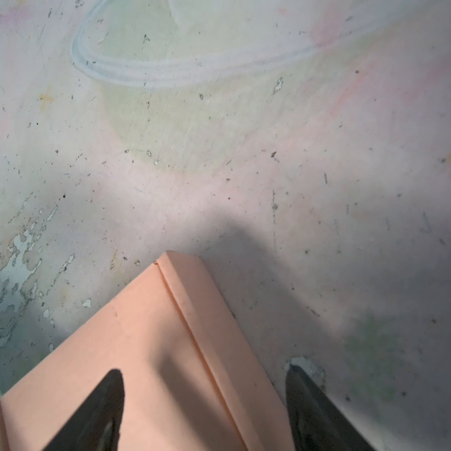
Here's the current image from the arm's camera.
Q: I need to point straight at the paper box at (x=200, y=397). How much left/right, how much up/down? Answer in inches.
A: 0.0 to the right; 0.3 down
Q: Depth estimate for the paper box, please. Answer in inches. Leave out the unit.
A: 3.8
